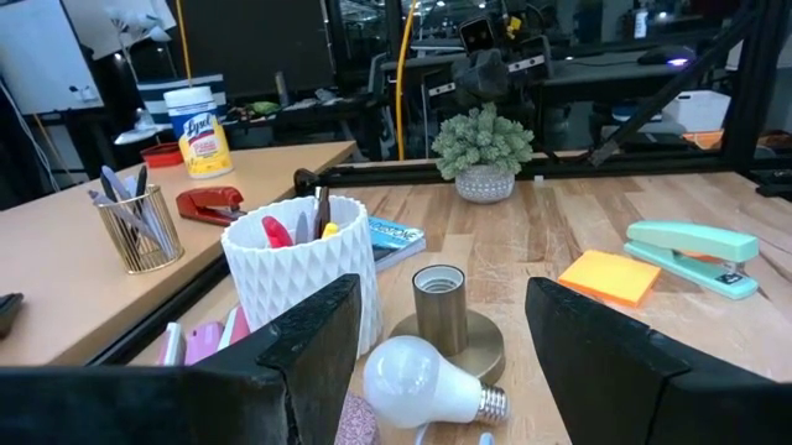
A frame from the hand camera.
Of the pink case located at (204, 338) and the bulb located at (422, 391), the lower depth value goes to the bulb.
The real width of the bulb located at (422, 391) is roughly 45mm.
